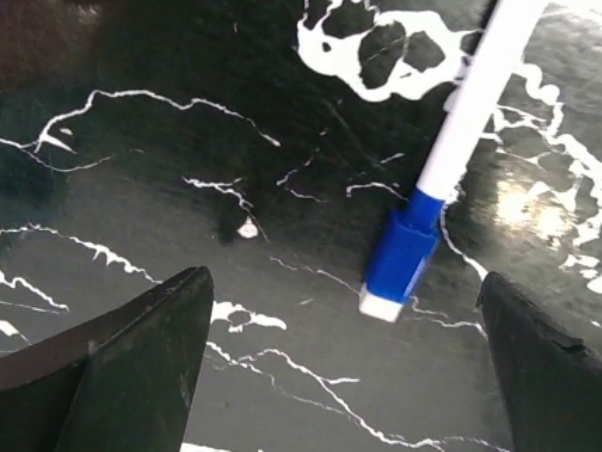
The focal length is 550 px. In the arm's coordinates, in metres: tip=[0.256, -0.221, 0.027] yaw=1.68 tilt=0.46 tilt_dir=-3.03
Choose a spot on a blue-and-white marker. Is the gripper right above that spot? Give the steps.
Blue-and-white marker: pixel (411, 236)
Where the gripper would land: (349, 257)
Error right in the image ≈ 0.018 m
Error up in the image ≈ 0.013 m
Image right, in the arm's axes = (cos(yaw), sin(yaw)) = (cos(1.68), sin(1.68)) = (-0.109, 0.994)
Image up, in the arm's axes = (-sin(yaw), cos(yaw)) = (-0.994, -0.109)
Move = error right × image right + error up × image up = 0.018 × (-0.109, 0.994) + 0.013 × (-0.994, -0.109) = (-0.015, 0.016) m
Goal = tip + move = (0.256, -0.221) + (-0.015, 0.016) = (0.241, -0.205) m
Length of the move = √((-0.015)² + 0.016²) = 0.022 m
Lined up (within 0.02 m)? 0.022 ≥ 0.02, so no
